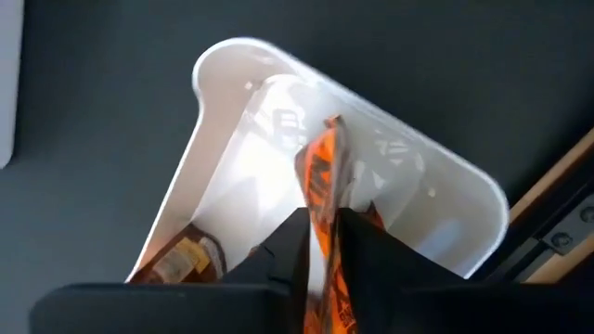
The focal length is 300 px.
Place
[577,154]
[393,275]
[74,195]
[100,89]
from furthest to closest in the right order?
[74,195] > [100,89] > [577,154] > [393,275]

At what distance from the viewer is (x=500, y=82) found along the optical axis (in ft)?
0.561

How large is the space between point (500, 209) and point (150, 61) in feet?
0.703

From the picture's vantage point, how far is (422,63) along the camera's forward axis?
175 millimetres

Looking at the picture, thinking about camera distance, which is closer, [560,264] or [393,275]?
[393,275]

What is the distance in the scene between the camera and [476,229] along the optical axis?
0.134m

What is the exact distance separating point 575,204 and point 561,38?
0.300 feet

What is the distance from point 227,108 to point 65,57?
13.2 cm

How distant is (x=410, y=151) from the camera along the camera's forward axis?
186 millimetres

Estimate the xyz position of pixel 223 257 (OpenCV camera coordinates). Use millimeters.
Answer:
(-57, 65, 223)

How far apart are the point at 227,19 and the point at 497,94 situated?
0.167 meters

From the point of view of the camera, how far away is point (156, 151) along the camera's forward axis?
0.216m

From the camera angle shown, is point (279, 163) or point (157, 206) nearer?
point (279, 163)

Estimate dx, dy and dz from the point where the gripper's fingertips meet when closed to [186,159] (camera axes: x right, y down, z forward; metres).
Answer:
(-0.068, -0.025, 0.044)

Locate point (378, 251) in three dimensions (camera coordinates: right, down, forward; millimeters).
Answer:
(19, 19, 71)

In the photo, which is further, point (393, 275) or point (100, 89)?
point (100, 89)

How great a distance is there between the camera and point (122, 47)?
0.199 m

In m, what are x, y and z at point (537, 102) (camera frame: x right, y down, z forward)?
(0.137, -0.039, 0.171)

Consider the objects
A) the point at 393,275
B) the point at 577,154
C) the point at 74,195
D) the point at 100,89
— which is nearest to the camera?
the point at 393,275

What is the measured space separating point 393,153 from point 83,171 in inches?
8.99

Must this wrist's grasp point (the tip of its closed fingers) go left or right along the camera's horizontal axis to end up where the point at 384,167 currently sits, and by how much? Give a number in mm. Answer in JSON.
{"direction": "right", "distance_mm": 44}

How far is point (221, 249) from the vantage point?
0.223 metres

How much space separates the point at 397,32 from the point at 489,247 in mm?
124

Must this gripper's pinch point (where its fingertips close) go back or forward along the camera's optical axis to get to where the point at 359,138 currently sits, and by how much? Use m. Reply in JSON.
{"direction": "forward", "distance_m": 0.081}

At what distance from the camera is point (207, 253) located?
20.6cm

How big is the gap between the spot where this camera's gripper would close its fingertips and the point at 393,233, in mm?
109

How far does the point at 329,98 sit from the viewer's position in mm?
187
